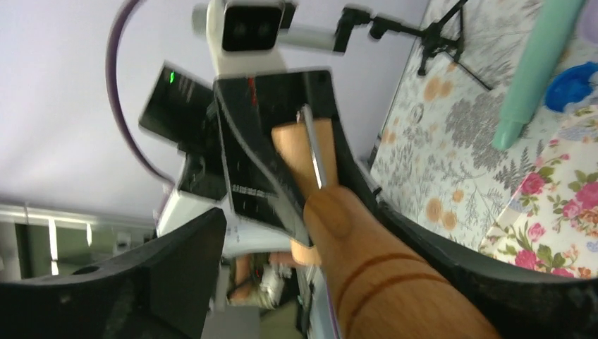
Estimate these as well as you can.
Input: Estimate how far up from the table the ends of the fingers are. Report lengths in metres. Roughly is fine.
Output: 0.28 meters
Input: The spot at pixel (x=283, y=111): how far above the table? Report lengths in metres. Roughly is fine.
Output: 0.29 meters
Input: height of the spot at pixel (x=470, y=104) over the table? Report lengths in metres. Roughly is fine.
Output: 0.00 meters
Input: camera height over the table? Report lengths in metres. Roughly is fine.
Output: 0.32 meters
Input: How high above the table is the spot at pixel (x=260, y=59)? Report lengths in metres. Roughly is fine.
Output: 0.31 meters
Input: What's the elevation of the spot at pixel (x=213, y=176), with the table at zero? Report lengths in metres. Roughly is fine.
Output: 0.34 meters
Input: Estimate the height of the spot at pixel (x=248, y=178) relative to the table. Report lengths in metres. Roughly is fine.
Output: 0.31 meters
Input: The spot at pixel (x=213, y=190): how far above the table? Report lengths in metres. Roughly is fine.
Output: 0.34 meters
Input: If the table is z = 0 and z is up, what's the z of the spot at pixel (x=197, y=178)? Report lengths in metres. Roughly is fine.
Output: 0.36 meters
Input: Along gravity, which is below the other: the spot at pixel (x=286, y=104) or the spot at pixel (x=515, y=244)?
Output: the spot at pixel (x=515, y=244)
